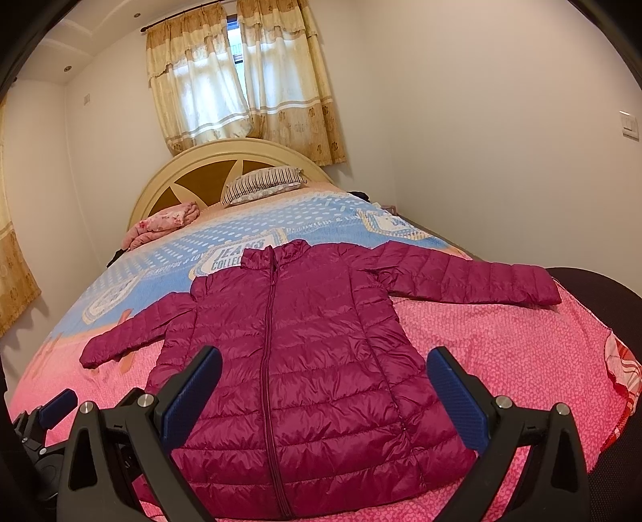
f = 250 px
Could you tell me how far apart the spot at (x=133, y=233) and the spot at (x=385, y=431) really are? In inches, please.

Around 69.6 in, point to point.

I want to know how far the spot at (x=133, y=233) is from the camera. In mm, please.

About 1282 mm.

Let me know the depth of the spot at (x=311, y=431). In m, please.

Roughly 0.245 m from the viewpoint.

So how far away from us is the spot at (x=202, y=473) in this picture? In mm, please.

About 204 mm from the camera.

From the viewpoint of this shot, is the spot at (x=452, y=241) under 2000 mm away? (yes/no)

Yes.

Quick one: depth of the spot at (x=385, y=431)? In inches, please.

I'd say 9.3 in.

